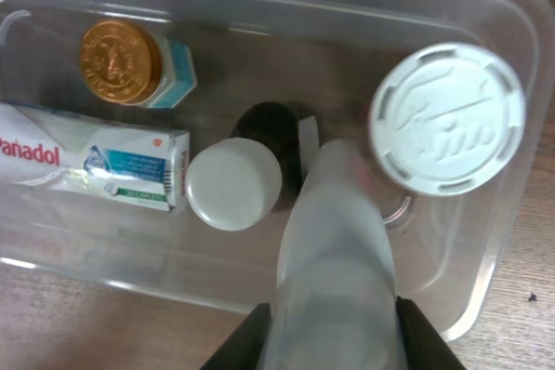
How wide is the large white lid at pixel 446,103 where the fingers would close on it? Answer in a sentence. Answer: The estimated width of the large white lid at pixel 446,103 is 1.4 in.
Nearer to camera: the white Panadol box at pixel 84,162, or the pale tube at pixel 333,249? Answer in a sentence. Answer: Of the pale tube at pixel 333,249 and the white Panadol box at pixel 84,162, the one nearer the lens is the pale tube.
How far is the gold-capped bottle at pixel 121,51 from me, looking through this camera? Answer in a sentence. Answer: The estimated depth of the gold-capped bottle at pixel 121,51 from the camera is 6.7 in.
